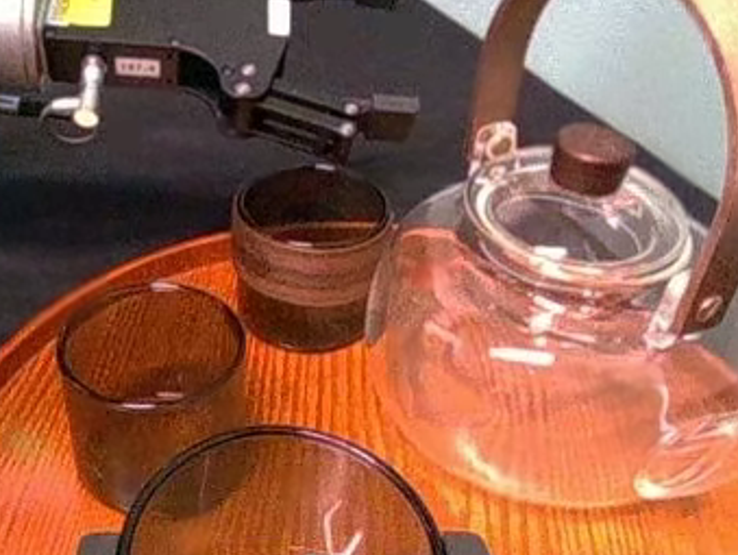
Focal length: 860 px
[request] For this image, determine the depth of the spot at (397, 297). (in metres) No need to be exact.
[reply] Close to 0.33 metres.
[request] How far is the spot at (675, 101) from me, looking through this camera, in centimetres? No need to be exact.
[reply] Somewhere near 56 centimetres.
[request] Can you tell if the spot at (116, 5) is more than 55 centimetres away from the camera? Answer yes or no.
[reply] no
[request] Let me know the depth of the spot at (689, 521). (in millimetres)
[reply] Around 329 millimetres.
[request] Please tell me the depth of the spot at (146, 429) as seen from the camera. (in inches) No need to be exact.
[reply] Somewhere near 11 inches.
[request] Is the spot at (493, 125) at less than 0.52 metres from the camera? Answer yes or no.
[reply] yes
